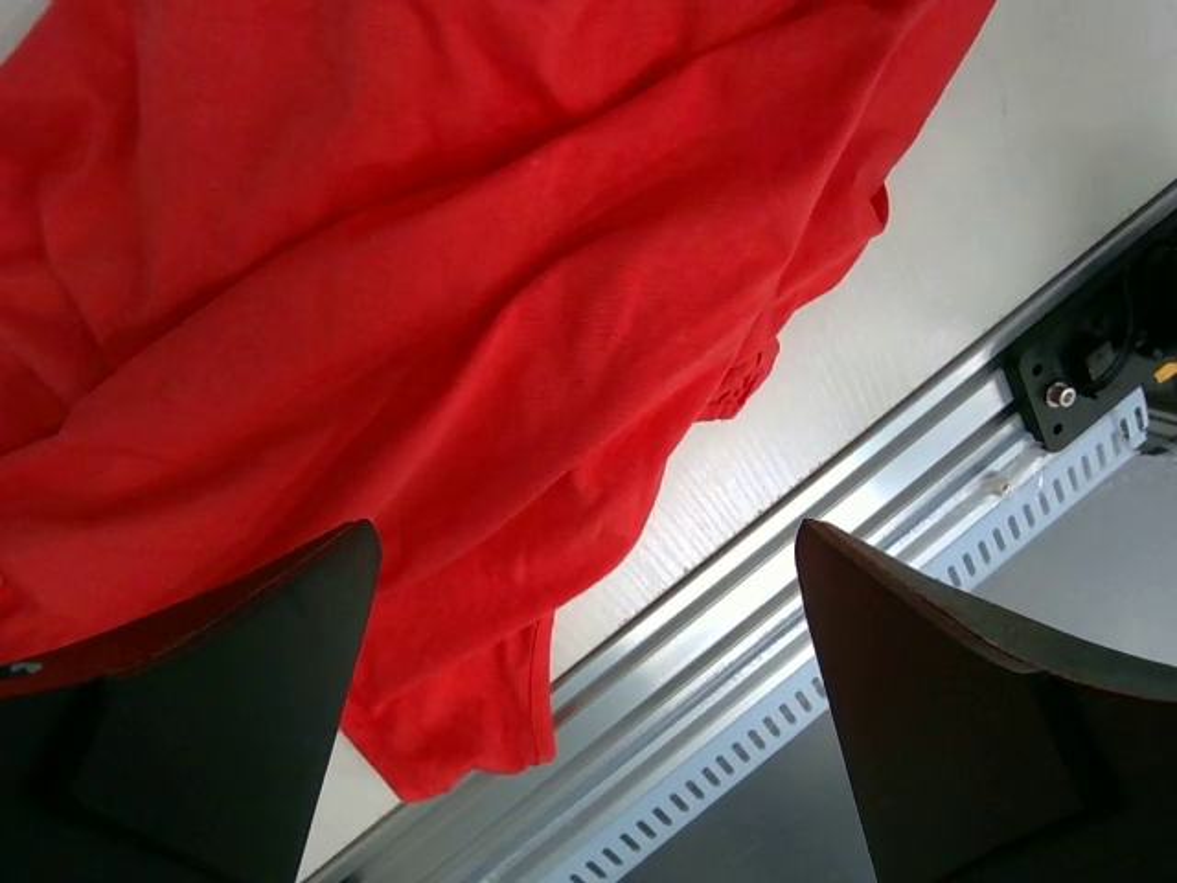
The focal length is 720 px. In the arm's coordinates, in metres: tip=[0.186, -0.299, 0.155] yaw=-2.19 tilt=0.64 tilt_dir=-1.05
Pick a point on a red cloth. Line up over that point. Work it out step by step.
Red cloth: pixel (414, 265)
Going straight down, the gripper lands at: (492, 405)
Gap right in the picture ~ -0.023 m
Gap up in the picture ~ 0.049 m
Picture right, in the arm's axes = (cos(yaw), sin(yaw)) = (cos(-2.19), sin(-2.19)) = (-0.580, -0.814)
Picture up, in the arm's axes = (-sin(yaw), cos(yaw)) = (0.814, -0.580)
Move = gap right * picture right + gap up * picture up = -0.023 * (-0.580, -0.814) + 0.049 * (0.814, -0.580) = (0.053, -0.010) m
Target = tip + move = (0.186, -0.299) + (0.053, -0.010) = (0.239, -0.309) m
Length of the move = sqrt(0.053**2 + (-0.010)**2) = 0.054 m
Already lined up (within 0.02 m)? 0.054 >= 0.02, so no
